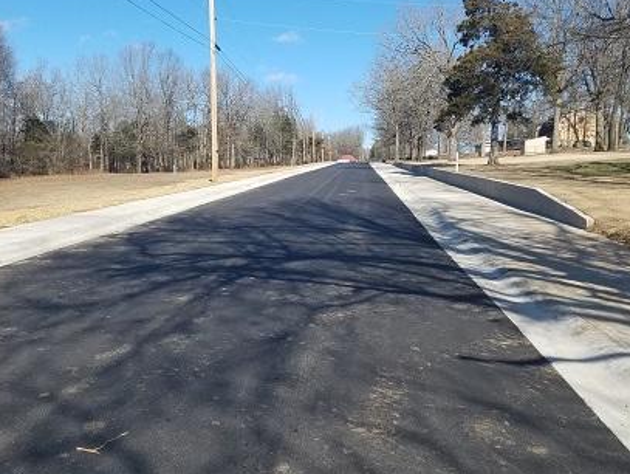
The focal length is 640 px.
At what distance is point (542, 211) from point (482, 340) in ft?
35.6

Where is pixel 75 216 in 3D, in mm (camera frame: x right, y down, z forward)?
(-6270, -545, 16635)

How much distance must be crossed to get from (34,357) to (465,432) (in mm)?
3399

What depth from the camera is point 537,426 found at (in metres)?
3.93

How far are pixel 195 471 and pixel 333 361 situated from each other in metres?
1.95

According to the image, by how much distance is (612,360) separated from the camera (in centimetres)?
511

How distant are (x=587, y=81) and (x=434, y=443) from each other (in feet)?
202

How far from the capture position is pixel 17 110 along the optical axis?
7780 centimetres

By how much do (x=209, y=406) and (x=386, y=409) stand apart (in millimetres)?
1133

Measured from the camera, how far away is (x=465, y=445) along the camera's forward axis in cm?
362

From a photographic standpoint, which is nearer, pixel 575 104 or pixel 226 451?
pixel 226 451

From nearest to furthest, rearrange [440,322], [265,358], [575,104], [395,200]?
[265,358], [440,322], [395,200], [575,104]

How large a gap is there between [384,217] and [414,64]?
48.5 metres

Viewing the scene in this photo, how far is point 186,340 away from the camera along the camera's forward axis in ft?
18.3

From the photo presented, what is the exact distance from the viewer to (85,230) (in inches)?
545

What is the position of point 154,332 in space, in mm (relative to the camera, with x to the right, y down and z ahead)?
(-1464, 866, 5809)

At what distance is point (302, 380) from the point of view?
4.62 metres

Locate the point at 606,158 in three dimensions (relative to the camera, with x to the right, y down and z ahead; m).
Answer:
(17.73, -4.77, 39.39)

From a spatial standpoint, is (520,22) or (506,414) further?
(520,22)

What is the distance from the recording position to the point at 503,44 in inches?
1611

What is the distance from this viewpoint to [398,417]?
400 centimetres

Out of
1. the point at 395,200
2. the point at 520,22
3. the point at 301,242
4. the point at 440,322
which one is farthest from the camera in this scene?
the point at 520,22

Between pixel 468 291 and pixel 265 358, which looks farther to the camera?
pixel 468 291
